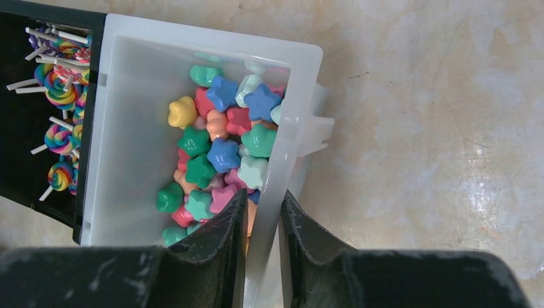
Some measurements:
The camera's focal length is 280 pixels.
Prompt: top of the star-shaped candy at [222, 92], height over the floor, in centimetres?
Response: 3.0

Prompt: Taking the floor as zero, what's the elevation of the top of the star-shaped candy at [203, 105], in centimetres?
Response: 2.2

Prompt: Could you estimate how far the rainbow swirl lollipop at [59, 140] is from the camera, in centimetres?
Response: 23.2

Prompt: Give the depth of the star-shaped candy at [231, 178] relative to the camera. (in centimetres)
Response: 19.2

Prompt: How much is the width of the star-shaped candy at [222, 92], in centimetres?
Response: 1.8

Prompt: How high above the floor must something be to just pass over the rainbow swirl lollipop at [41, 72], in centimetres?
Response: 5.4

